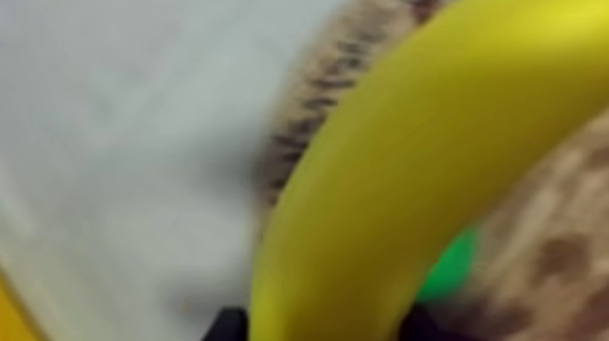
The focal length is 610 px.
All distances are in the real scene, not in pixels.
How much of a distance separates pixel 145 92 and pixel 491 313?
0.834ft

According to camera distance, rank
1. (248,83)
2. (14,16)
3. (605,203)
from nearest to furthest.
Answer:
(605,203)
(248,83)
(14,16)

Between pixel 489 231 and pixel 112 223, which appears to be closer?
pixel 489 231

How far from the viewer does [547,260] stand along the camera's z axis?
12.41 inches

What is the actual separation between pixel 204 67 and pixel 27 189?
16.4 cm

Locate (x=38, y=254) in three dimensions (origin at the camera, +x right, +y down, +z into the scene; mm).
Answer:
(-194, 59, 406)

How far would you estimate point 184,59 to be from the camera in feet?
1.231

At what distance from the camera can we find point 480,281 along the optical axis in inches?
12.77

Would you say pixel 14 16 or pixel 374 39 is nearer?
pixel 374 39

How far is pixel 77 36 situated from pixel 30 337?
0.706ft

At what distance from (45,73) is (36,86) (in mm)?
12

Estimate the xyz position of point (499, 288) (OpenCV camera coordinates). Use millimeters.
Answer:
(109, 66, 321)

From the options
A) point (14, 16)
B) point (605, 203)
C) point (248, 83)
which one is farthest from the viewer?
point (14, 16)

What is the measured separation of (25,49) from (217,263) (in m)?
0.218

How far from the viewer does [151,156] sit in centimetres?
38.1

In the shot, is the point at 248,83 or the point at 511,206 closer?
the point at 511,206

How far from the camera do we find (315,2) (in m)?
0.353

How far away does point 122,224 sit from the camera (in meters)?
0.387

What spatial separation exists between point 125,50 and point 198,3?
2.34 inches

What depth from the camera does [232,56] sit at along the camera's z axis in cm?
36.7

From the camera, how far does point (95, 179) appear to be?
0.392 meters

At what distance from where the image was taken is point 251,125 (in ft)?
1.192

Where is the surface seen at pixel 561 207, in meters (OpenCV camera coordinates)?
(0.144, 0.019, 0.315)
